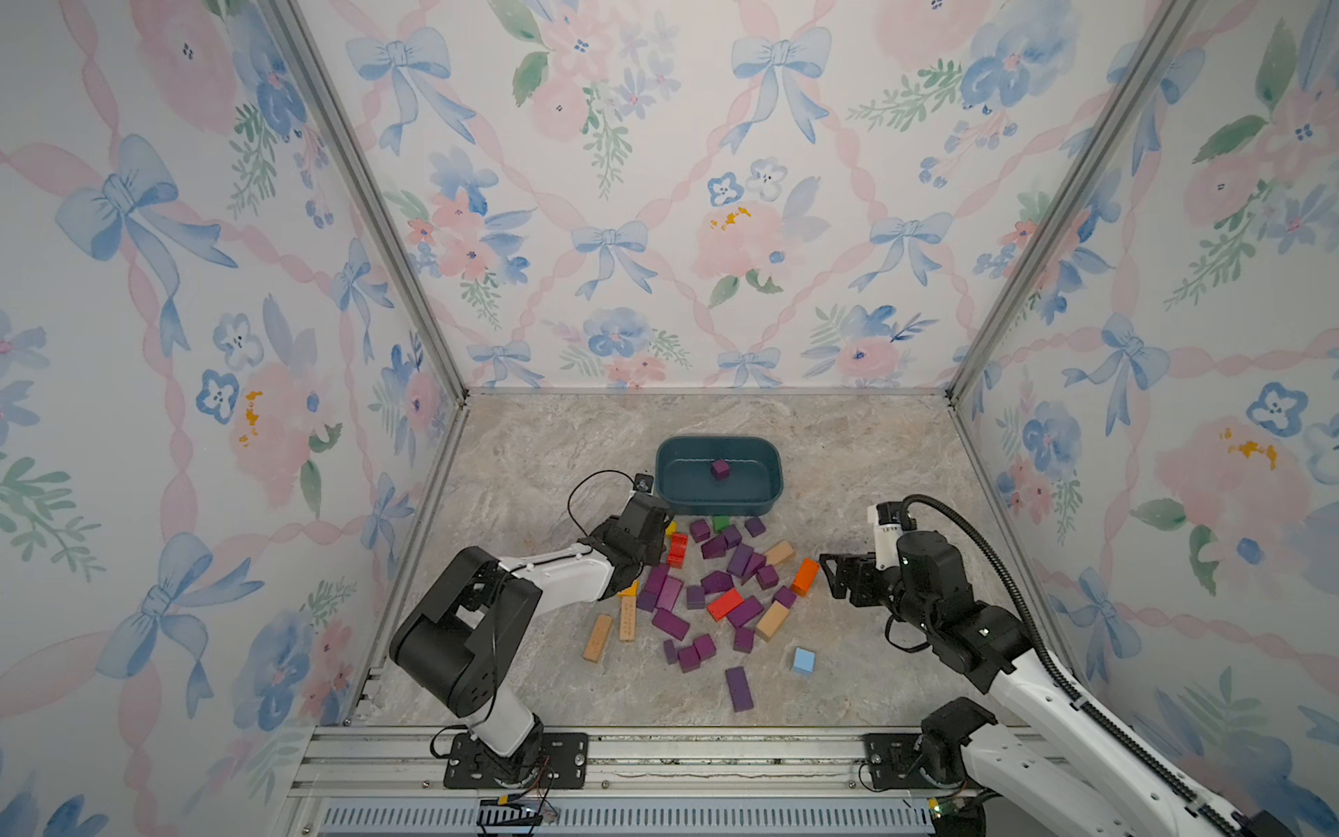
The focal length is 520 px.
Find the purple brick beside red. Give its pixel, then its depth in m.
(741, 616), 0.895 m
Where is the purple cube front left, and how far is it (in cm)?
(689, 659), 83.9 cm
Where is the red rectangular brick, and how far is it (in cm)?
(720, 608), 89.9 cm
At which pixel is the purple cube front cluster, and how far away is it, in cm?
(705, 646), 84.3 cm
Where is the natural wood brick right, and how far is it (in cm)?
(782, 552), 96.3 cm
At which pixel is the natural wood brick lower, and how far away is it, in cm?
(773, 619), 87.4 cm
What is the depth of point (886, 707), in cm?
81.0
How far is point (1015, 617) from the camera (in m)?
0.565
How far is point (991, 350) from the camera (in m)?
1.131
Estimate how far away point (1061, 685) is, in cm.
50.6
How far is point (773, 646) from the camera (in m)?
0.867
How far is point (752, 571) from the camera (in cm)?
92.7
